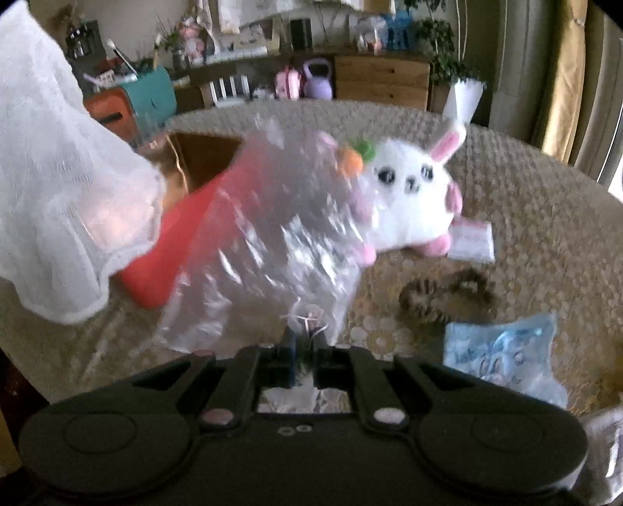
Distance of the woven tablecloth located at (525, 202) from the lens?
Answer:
About 28.6cm from the camera.
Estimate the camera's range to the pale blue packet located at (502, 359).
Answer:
About 15.5cm from the camera.
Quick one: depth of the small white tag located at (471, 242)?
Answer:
The depth is 23.7cm.
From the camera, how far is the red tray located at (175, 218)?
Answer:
The depth is 20.6cm.
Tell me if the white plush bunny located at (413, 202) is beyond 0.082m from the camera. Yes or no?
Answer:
yes
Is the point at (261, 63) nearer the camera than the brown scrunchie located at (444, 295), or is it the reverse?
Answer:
The brown scrunchie located at (444, 295) is closer to the camera.
